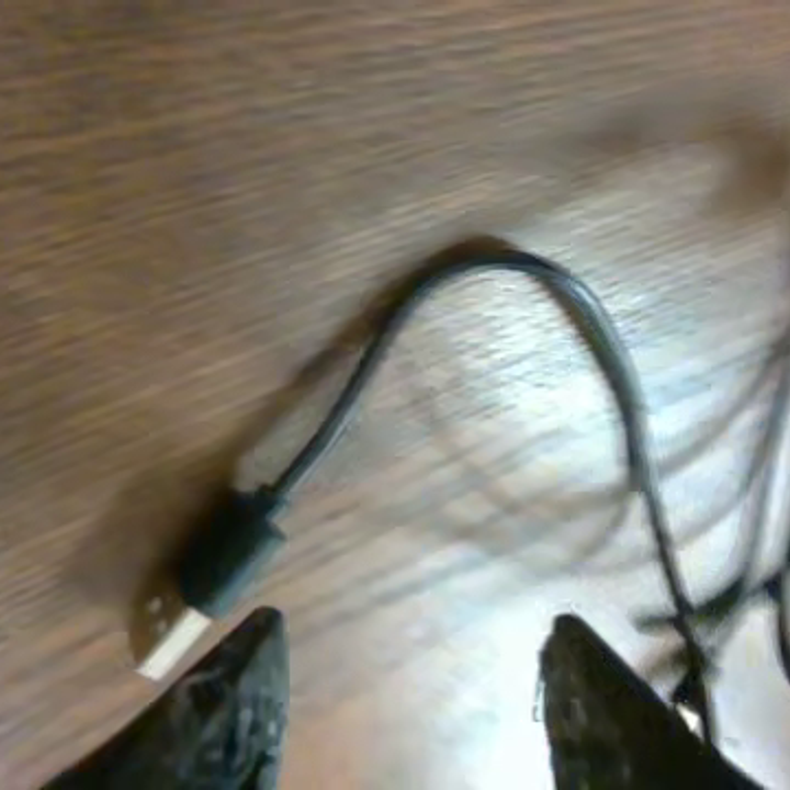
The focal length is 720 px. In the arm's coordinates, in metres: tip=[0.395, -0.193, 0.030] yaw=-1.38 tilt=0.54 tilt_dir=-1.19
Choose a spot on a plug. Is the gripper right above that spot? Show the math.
Plug: at (202, 597)
Where the gripper would land: (309, 512)
Error right in the image ≈ -0.021 m
Error up in the image ≈ -0.005 m
Image right, in the arm's axes = (cos(yaw), sin(yaw)) = (cos(-1.38), sin(-1.38)) = (0.190, -0.982)
Image up, in the arm's axes = (-sin(yaw), cos(yaw)) = (0.982, 0.190)
Move = error right * image right + error up * image up = -0.021 * (0.190, -0.982) + (-0.005) * (0.982, 0.190) = (-0.009, 0.020) m
New position = tip + move = (0.395, -0.193) + (-0.009, 0.020) = (0.386, -0.173) m
Distance to move = sqrt((-0.009)^2 + 0.020^2) = 0.022 m
Lined up (within 0.02 m)? 0.022 >= 0.02, so no
